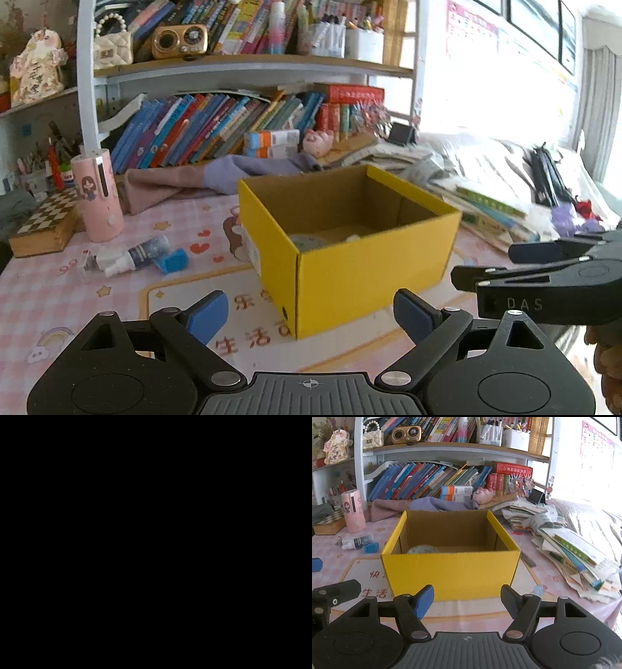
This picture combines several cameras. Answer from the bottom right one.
1. Ranking the tape roll at <422, 548> and the yellow cardboard box at <450, 571> by distance from the camera, which comes out farther?
the tape roll
2. whats closer to the camera the surface at <400, 565> or the grey strip at <528, 558>
the surface at <400, 565>
3. What distance is there between the yellow cardboard box at <450, 571> and the grey strip at <528, 558>?
~10.9 inches
4. Give me the range from the camera to the small spray bottle at <356, 542>.
~16.7 inches
5. Which is farther away in this picture, the surface at <359, 656> or the surface at <529, 558>?
the surface at <529, 558>
6. Guess how far the surface at <402, 585> is from the lens.
~10.9 inches
